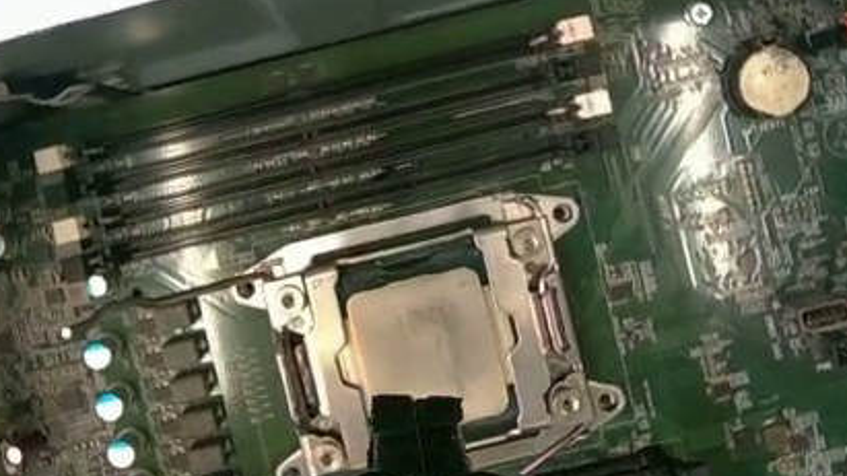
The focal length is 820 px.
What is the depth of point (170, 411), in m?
0.237
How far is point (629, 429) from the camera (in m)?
0.234
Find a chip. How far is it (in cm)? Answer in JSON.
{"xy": [421, 336], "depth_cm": 22.8}
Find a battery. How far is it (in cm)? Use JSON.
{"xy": [767, 79], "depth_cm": 22.9}
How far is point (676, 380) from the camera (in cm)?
23.4
